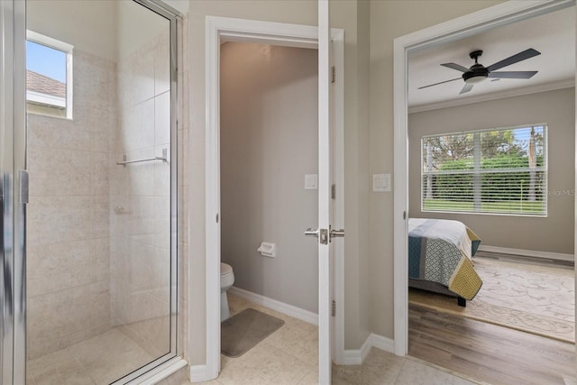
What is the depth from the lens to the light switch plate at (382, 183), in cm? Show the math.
Edge pixels: (372, 182), (391, 182)
Real span across the line of sight ≈ 12.5 cm
Span in the image = 391 - 372 = 19 px
Focal length ≈ 270 px
Distance from the camera = focal length · real span / span in the image = 270 · 12.5 / 19 = 177.6 cm
